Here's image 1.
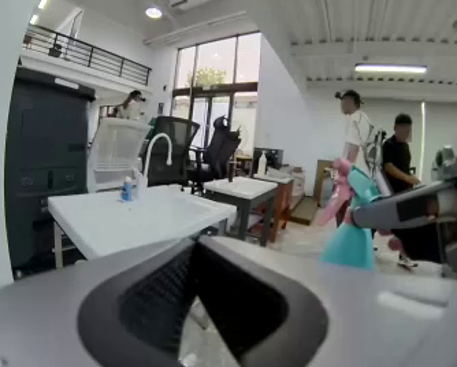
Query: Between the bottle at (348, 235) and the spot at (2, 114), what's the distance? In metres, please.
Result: Best guess: 0.77 m.
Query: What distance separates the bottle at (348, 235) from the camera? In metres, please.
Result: The bottle at (348, 235) sits about 0.23 m away.
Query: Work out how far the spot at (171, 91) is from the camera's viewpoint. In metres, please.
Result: Roughly 6.51 m from the viewpoint.
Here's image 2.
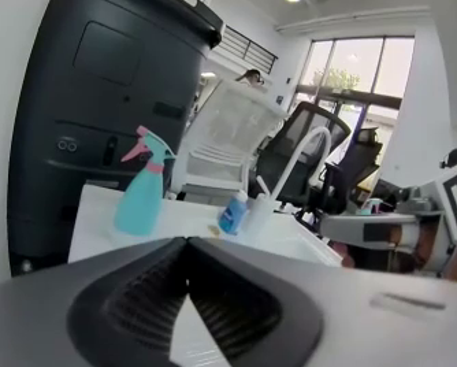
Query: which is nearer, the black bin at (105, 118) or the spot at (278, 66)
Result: The black bin at (105, 118).
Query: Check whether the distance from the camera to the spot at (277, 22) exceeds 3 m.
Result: yes
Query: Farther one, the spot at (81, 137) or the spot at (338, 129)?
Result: The spot at (338, 129).
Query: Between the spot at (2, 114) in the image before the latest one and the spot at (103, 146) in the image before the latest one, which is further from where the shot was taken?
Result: I'd go with the spot at (103, 146) in the image before the latest one.
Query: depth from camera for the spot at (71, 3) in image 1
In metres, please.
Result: Roughly 3.14 m.
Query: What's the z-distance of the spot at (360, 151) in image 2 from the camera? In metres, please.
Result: I'd estimate 1.73 m.
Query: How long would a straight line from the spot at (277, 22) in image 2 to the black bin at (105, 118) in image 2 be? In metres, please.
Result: Around 7.50 m, point to point.
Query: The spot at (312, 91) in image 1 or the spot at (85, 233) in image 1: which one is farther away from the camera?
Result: That would be the spot at (312, 91) in image 1.
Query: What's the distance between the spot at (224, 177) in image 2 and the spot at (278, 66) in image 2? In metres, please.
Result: Just about 6.73 m.
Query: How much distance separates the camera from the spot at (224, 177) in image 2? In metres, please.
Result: Looks like 1.06 m.
